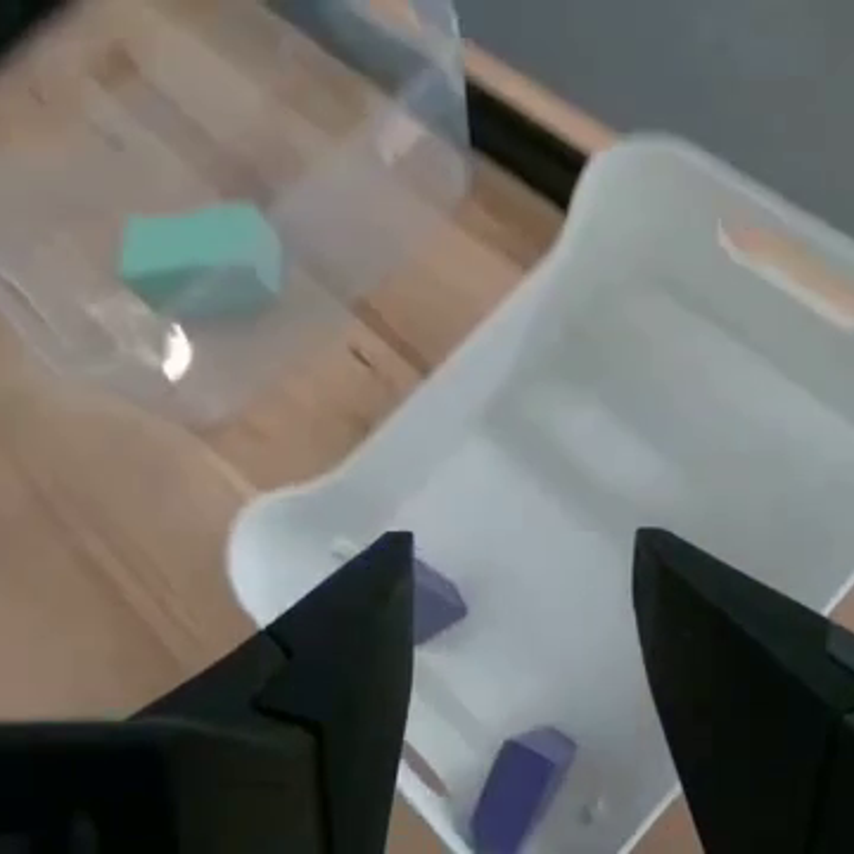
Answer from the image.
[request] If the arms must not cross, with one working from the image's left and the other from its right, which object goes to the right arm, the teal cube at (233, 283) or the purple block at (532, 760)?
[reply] the purple block
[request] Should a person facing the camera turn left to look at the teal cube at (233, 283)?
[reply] no
